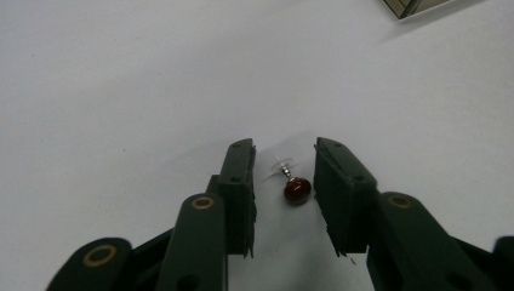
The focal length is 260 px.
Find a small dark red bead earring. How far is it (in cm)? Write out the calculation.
Pixel: (297, 189)
Edges: (282, 160), (304, 202)
Apparent size = √((304 - 282)² + (202 - 160)²) = 47 px
Actual size ≈ 2.0 cm
Depth = focal length × actual size / apparent size = 260 × 2.0 / 47 = 11.1 cm
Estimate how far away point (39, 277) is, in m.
0.102
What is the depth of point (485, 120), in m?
0.124
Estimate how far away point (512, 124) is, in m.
0.123
